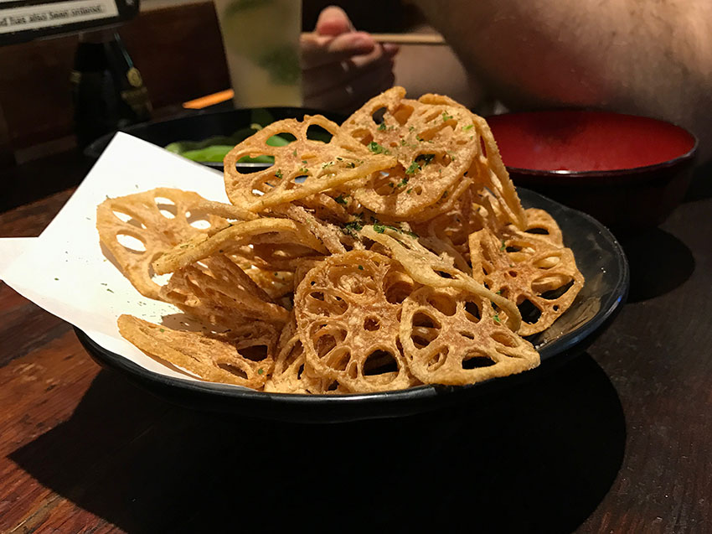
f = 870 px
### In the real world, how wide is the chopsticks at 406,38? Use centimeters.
0.7

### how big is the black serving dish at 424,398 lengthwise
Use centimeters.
17.3

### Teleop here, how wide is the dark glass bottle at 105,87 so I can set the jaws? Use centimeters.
5.1

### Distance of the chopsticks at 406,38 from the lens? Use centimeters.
71.9

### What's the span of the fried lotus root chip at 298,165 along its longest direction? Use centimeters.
6.6

